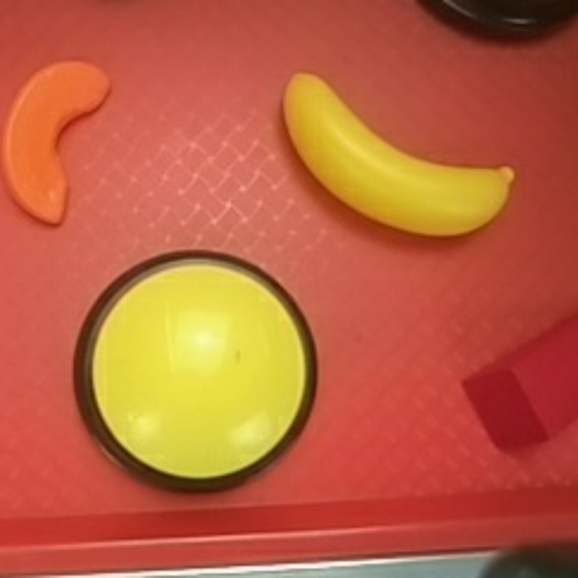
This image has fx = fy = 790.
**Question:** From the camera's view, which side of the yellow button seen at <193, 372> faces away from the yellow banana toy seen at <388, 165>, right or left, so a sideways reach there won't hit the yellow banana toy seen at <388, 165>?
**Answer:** left

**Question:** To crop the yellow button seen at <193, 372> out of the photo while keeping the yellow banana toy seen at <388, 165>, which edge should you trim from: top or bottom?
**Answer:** bottom

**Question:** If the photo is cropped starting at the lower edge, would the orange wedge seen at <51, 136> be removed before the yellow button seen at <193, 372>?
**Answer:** no

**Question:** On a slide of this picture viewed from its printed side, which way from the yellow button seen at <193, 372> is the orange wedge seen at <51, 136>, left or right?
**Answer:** left

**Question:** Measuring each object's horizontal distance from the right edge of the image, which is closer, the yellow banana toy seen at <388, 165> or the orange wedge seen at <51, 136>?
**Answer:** the yellow banana toy

